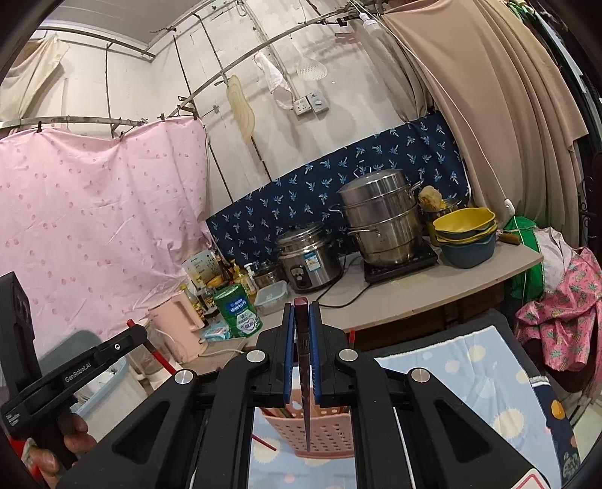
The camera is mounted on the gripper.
How much greater is the camera distance to the point at column 263, row 183 than to the point at column 311, row 102?
Options: 41 cm | 23 cm | 13 cm | 72 cm
23 cm
How much greater is the camera distance to the point at column 177, row 235 than to the point at column 362, row 249?
Options: 25 cm | 53 cm
25 cm
For the point at column 171, row 96 and the point at column 164, row 160, which is farther from the camera?
Options: the point at column 171, row 96 | the point at column 164, row 160
the point at column 171, row 96
Less than 44 cm from the camera: is that where the point at column 356, row 127 is?
Options: No | Yes
No
Give the 3D distance separating the point at column 362, row 249 and the point at column 171, row 96.
Options: 164 cm | 249 cm
164 cm
